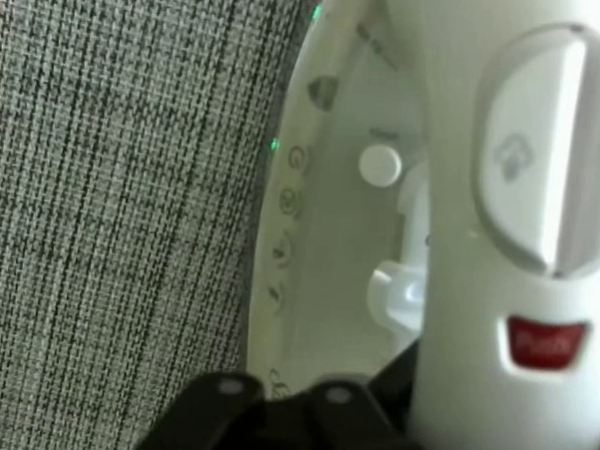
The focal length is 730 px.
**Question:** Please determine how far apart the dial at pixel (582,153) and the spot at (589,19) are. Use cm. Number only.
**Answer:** 2.1

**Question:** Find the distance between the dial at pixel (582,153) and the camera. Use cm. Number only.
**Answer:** 10.5

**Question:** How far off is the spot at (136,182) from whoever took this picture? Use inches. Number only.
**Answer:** 9.3

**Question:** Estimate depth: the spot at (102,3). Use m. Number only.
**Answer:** 0.223

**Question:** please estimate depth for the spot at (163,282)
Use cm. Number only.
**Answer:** 24.5

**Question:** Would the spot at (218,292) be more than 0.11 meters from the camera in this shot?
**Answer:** Yes

